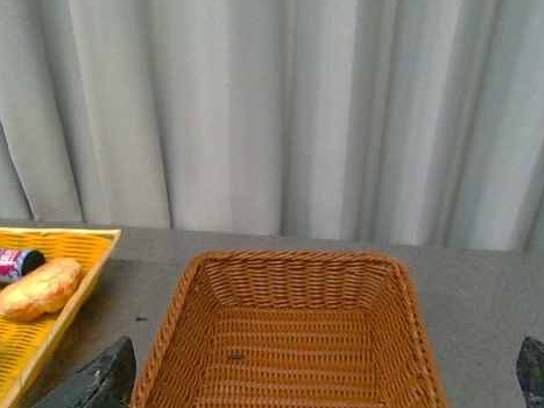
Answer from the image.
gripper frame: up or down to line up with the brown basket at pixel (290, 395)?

down

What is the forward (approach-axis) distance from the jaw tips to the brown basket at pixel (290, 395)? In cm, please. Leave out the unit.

22.1

